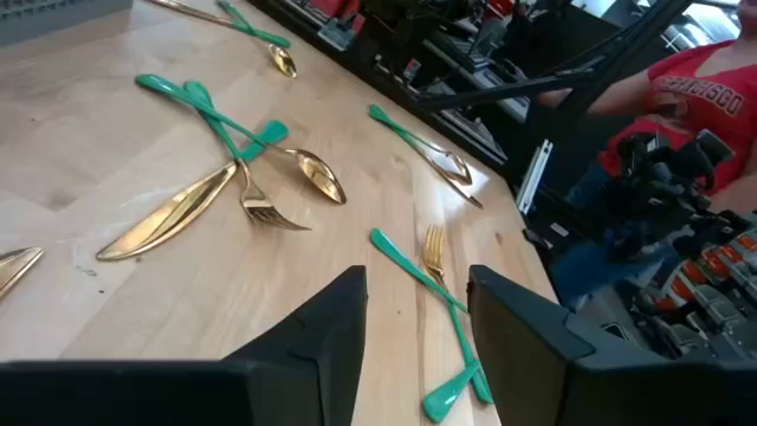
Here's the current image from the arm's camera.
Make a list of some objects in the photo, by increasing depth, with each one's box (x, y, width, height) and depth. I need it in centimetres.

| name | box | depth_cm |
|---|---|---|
| green handled gold knife | [0, 247, 44, 52] | 17.0 |
| green handled gold knife | [97, 161, 140, 99] | 23.7 |
| green handled gold spoon | [135, 75, 212, 129] | 34.2 |
| green handled gold fork | [422, 225, 71, 179] | 38.2 |
| green handled gold spoon | [148, 0, 149, 78] | 50.3 |
| green handled gold spoon | [369, 104, 103, 82] | 60.3 |

